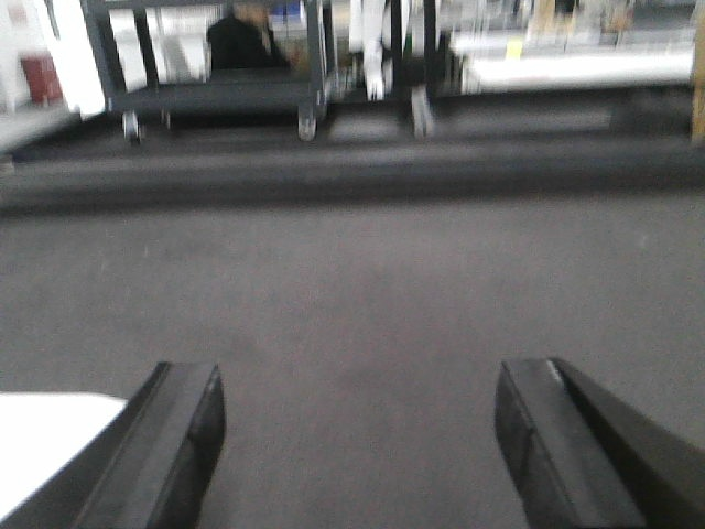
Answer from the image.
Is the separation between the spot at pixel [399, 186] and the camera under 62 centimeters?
No
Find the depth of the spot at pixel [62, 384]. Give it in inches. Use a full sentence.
From the lens, the spot at pixel [62, 384] is about 23.0 inches away.
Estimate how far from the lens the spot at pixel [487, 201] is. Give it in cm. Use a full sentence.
The spot at pixel [487, 201] lies at roughly 91.7 centimeters from the camera.
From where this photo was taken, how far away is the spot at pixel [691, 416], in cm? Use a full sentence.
The spot at pixel [691, 416] is at a depth of 46.8 centimeters.
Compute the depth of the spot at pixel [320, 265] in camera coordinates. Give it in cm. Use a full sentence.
The distance from the camera to the spot at pixel [320, 265] is 75.0 centimeters.
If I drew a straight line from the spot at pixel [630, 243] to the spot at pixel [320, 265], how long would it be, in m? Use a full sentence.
From the spot at pixel [630, 243] to the spot at pixel [320, 265] it is 0.421 meters.
